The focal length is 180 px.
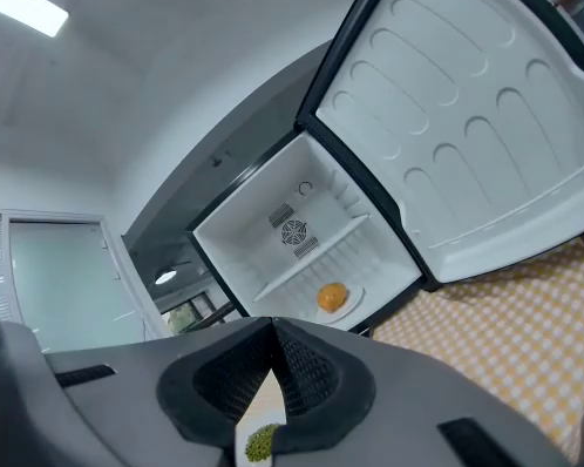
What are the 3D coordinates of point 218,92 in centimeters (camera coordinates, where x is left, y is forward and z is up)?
(60.8, 121.5, 123.9)

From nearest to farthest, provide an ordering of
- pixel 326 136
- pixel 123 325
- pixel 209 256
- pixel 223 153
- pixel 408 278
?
pixel 326 136 < pixel 408 278 < pixel 209 256 < pixel 123 325 < pixel 223 153

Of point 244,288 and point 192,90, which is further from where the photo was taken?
point 192,90

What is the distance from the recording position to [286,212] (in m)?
0.609

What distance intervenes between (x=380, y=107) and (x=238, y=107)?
140.9 cm

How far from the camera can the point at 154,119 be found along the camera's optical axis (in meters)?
1.298

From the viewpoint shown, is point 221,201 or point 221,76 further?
point 221,76

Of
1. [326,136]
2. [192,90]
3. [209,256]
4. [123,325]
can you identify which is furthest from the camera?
[192,90]

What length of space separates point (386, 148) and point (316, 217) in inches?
13.71

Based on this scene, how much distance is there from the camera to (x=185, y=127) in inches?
49.51

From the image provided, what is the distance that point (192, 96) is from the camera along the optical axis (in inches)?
49.07

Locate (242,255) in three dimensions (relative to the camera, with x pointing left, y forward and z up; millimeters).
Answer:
(168, 580, -74)

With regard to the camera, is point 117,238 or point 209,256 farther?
point 117,238

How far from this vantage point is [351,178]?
375 mm

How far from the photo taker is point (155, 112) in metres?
1.292

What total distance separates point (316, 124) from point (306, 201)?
0.296m

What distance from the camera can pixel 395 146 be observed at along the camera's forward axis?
0.256m

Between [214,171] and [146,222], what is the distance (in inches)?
69.13

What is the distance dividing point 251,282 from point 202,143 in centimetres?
134.6

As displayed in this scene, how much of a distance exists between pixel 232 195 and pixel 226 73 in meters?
1.626

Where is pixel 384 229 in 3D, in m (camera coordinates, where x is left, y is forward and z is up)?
(-0.211, 0.389, 0.009)

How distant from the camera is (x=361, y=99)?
0.246 metres

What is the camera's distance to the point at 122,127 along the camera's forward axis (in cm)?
132.9
